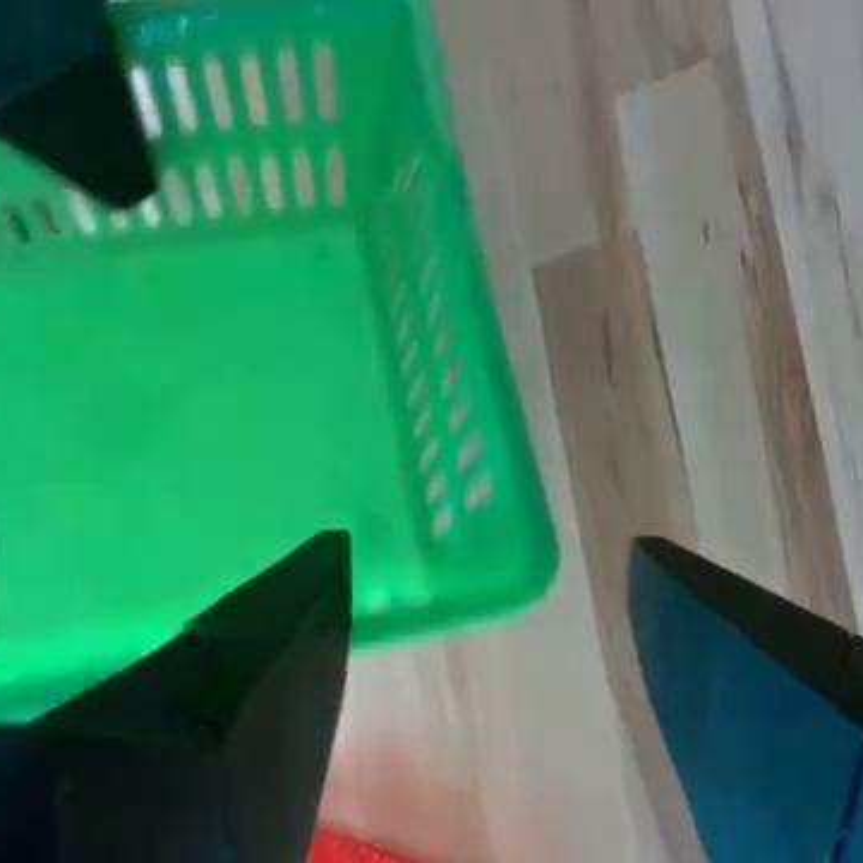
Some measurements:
The lateral shift required before the jaws line up with the green basket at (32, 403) is 0.155 metres left.
Along where the gripper points, the separation between its tips and the green basket is 0.168 metres.
